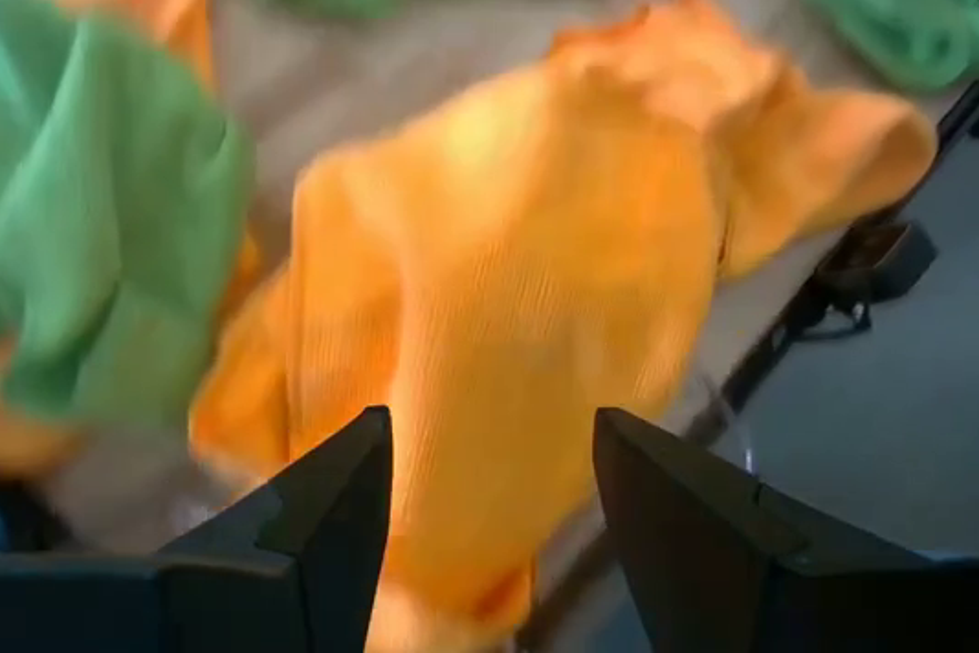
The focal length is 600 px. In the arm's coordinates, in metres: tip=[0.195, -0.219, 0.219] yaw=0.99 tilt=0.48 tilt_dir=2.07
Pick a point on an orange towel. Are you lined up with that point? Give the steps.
Orange towel: at (19, 444)
Where the gripper would land: (407, 405)
Offset right in the image ~ -0.168 m
Offset up in the image ~ -0.023 m
Image right, in the arm's axes = (cos(yaw), sin(yaw)) = (cos(0.99), sin(0.99)) = (0.549, 0.836)
Image up, in the arm's axes = (-sin(yaw), cos(yaw)) = (-0.836, 0.549)
Move = offset right * image right + offset up * image up = -0.168 * (0.549, 0.836) + (-0.023) * (-0.836, 0.549) = (-0.073, -0.153) m
Goal = tip + move = (0.195, -0.219) + (-0.073, -0.153) = (0.122, -0.372) m
Distance to move = sqrt((-0.073)**2 + (-0.153)**2) = 0.170 m
Lined up (within 0.02 m)? 0.170 >= 0.02, so no
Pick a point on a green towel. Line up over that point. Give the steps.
Green towel: at (66, 156)
Where the gripper would land: (407, 405)
Offset right in the image ~ -0.134 m
Offset up in the image ~ 0.104 m
Image right, in the arm's axes = (cos(yaw), sin(yaw)) = (cos(0.99), sin(0.99)) = (0.549, 0.836)
Image up, in the arm's axes = (-sin(yaw), cos(yaw)) = (-0.836, 0.549)
Move = offset right * image right + offset up * image up = -0.134 * (0.549, 0.836) + 0.104 * (-0.836, 0.549) = (-0.161, -0.055) m
Goal = tip + move = (0.195, -0.219) + (-0.161, -0.055) = (0.034, -0.274) m
Distance to move = sqrt((-0.161)**2 + (-0.055)**2) = 0.170 m
Lined up already (within 0.02 m)? 0.170 >= 0.02, so no
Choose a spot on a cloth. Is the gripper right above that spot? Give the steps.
Cloth: at (523, 232)
Where the gripper would land: (407, 405)
Offset right in the image ~ 0.041 m
Offset up in the image ~ 0.060 m
Image right, in the arm's axes = (cos(yaw), sin(yaw)) = (cos(0.99), sin(0.99)) = (0.549, 0.836)
Image up, in the arm's axes = (-sin(yaw), cos(yaw)) = (-0.836, 0.549)
Move = offset right * image right + offset up * image up = 0.041 * (0.549, 0.836) + 0.060 * (-0.836, 0.549) = (-0.028, 0.067) m
Goal = tip + move = (0.195, -0.219) + (-0.028, 0.067) = (0.167, -0.152) m
Distance to move = sqrt((-0.028)**2 + 0.067**2) = 0.073 m
Lined up (within 0.02 m)? 0.073 >= 0.02, so no
